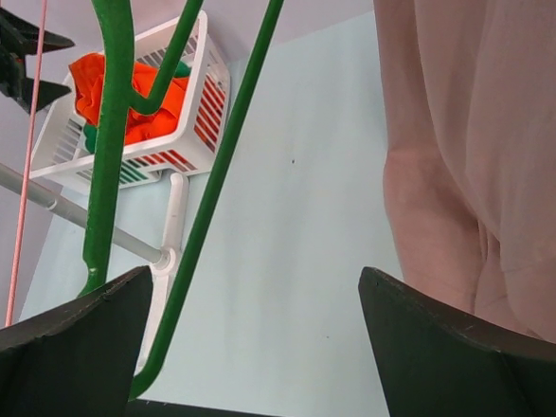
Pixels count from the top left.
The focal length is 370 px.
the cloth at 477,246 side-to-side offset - right: 26.0 centimetres
